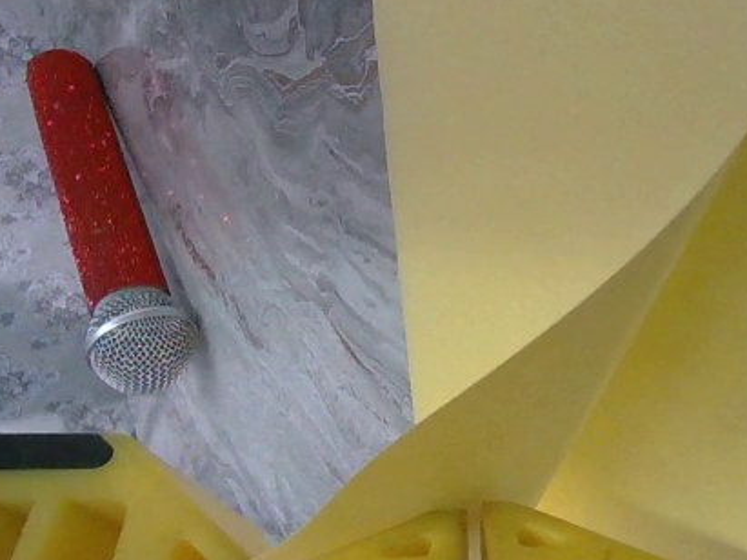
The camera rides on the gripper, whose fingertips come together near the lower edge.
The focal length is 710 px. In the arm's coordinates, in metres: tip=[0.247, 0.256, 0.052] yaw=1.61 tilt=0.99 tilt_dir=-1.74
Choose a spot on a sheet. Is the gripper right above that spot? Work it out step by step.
Sheet: at (611, 110)
Where the gripper would land: (657, 459)
Gap right in the picture ~ -0.011 m
Gap up in the picture ~ 0.053 m
Picture right, in the arm's axes = (cos(yaw), sin(yaw)) = (cos(1.61), sin(1.61)) = (-0.039, 0.999)
Picture up, in the arm's axes = (-sin(yaw), cos(yaw)) = (-0.999, -0.039)
Move = gap right * picture right + gap up * picture up = -0.011 * (-0.039, 0.999) + 0.053 * (-0.999, -0.039) = (-0.053, -0.013) m
New position = tip + move = (0.247, 0.256) + (-0.053, -0.013) = (0.194, 0.243) m
Distance to move = sqrt((-0.053)**2 + (-0.013)**2) = 0.055 m
Lined up (within 0.02 m)? 0.055 >= 0.02, so no
